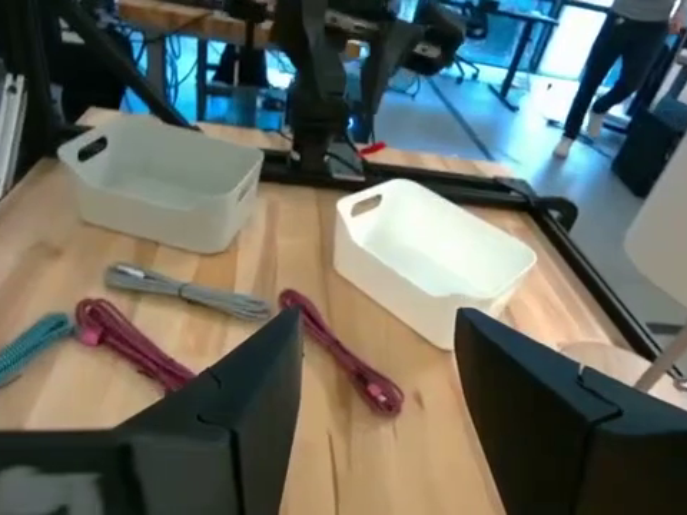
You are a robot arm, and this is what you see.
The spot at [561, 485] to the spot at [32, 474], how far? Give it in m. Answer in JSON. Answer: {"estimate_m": 0.069}
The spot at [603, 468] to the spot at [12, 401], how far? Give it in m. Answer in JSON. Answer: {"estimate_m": 0.404}
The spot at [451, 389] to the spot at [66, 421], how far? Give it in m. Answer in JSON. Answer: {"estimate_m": 0.316}
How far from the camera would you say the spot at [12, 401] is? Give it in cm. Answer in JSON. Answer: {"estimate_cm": 34.2}
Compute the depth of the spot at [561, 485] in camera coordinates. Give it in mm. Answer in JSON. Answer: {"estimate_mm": 70}
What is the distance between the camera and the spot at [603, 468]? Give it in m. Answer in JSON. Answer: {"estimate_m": 0.061}
